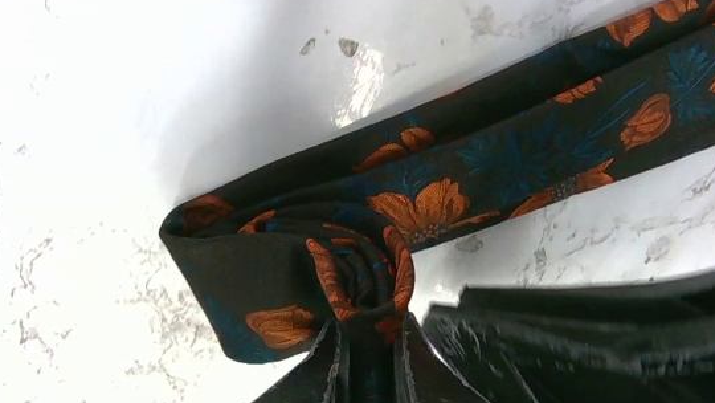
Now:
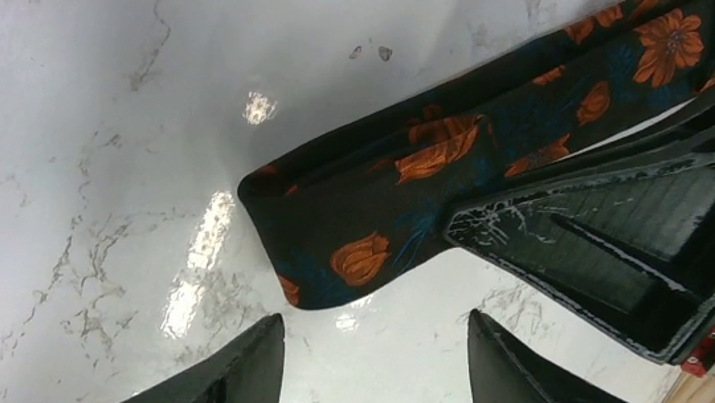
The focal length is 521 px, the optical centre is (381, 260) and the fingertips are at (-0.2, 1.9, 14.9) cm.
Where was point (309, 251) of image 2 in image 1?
[223, 304]
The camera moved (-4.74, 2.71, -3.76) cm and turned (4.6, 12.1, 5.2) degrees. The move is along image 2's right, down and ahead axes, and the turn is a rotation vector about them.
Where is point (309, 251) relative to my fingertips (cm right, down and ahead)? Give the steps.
In image 1: (223, 304)
Lens distortion: small
Without the rotation = (223, 304) rotated by (-4.6, -12.1, -5.2) degrees = (97, 374)
Shift in x = 97 − 309 = -212 px
Pixels from centre = 97 − 381 = -284 px
Depth = (focal length × move right − pixels from centre × move ahead) / shift = (521 × (-4.74) − (-284) × (-3.76)) / (-212) = (-2469.54 − 1067.84) / (-212) = -3537.38 / (-212) = 16.7 cm
Right of the camera = (x − centre x) × depth / focal length = (309 − 381) × 16.7 / 521 = -2.3 cm
Down from the camera = (y − centre y) × depth / focal length = (251 − 260) × 16.7 / 521 = -0.3 cm
Offset = (right, down, depth) − fingertips = (-2.3, -0.3, 16.7) − (-0.2, 1.9, 14.9) = (-2.1, -2.2, 1.8) cm
Would closing now pinch that exact spot? no
